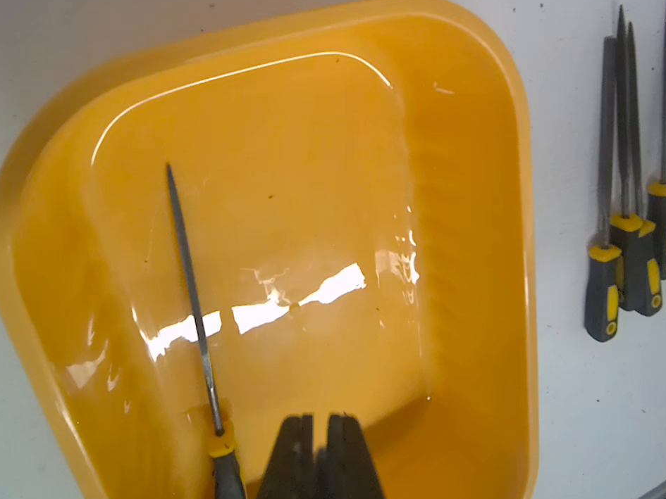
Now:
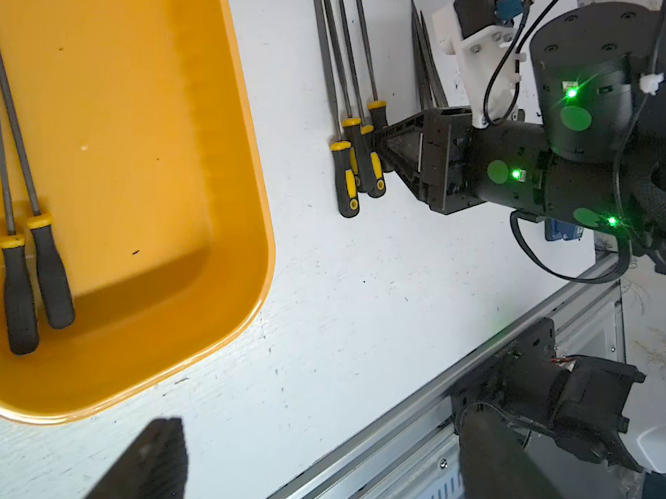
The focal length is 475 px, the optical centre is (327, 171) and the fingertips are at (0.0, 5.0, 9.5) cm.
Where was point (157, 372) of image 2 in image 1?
out of view
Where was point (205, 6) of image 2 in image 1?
[487, 140]
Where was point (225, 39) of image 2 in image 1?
[515, 187]
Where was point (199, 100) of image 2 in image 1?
[442, 240]
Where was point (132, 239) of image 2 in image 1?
[339, 406]
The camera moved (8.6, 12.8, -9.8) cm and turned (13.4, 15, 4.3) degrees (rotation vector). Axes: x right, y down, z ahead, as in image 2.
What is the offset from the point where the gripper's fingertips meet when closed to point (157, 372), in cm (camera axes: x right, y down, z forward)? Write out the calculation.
In image 1: out of view, so can't triangulate
Depth ≈ 26.0 cm
Right of the camera ≈ -9.3 cm
Down from the camera ≈ 10.3 cm
Offset = (right, down, depth) − fingertips = (-9.3, 10.3, 26.0) − (0.0, 5.0, 9.5) = (-9.3, 5.3, 16.5) cm
Would closing now pinch that exact spot? no
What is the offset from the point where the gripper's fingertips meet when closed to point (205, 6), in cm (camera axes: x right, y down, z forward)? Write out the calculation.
In image 1: (487, 140)
Lens distortion: small
With the camera's turn undone = (487, 140) rotated by (-13.4, -15, -4.3) degrees = (359, 244)
Parallax in y = 244 − 6 = 238 px
Pixels from centre = 244 − 171 = 73 px
Depth = (focal length × move down − pixels from centre × move ahead) / parallax = (475 × 12.8 − 73 × (-9.8)) / 238 = (6080 − (-715.4)) / 238 = 6795.4 / 238 = 28.6 cm
Right of the camera ≈ -7.3 cm
Down from the camera ≈ -9.3 cm
Offset = (right, down, depth) − fingertips = (-7.3, -9.3, 28.6) − (0.0, 5.0, 9.5) = (-7.3, -14.3, 19.1) cm
Would closing now pinch that exact spot? no
